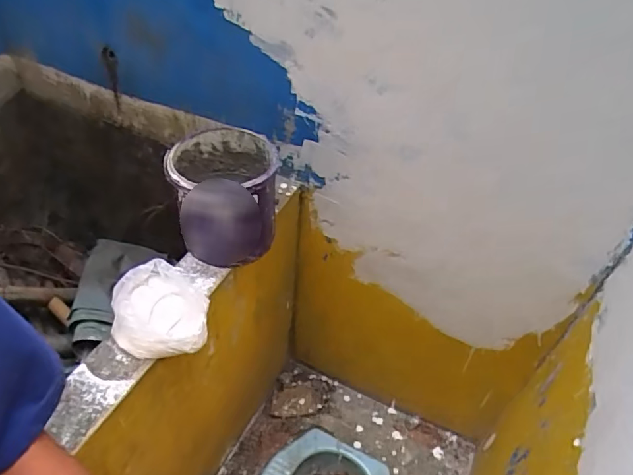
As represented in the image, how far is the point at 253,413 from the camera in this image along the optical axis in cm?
138.1

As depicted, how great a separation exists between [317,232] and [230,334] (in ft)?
1.02

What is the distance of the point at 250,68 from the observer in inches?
36.02

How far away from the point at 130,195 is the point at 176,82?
378 millimetres

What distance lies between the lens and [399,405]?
144.0cm

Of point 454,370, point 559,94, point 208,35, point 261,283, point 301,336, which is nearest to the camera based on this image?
point 559,94

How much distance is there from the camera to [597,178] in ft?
2.63

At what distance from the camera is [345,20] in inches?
30.35

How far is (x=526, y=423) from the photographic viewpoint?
119.3cm

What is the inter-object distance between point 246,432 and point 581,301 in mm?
922

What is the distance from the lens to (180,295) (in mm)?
770

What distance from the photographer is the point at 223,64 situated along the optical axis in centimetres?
94.2

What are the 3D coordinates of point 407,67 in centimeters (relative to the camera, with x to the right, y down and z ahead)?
(14.9, -27.9, 79.5)

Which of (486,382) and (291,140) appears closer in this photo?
(291,140)

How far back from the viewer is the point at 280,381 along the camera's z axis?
1452mm

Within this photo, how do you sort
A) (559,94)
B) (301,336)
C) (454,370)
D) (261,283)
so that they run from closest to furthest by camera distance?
1. (559,94)
2. (261,283)
3. (454,370)
4. (301,336)

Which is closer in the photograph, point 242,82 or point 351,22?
point 351,22

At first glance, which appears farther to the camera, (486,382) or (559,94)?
(486,382)

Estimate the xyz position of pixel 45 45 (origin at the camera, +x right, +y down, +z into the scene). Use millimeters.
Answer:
(-626, -442, 1114)

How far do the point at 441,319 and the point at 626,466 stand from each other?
0.55m

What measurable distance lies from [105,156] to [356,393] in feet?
3.21

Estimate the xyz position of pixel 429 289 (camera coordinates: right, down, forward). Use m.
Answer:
(0.251, 0.116, 1.074)

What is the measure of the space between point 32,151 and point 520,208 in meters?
1.21
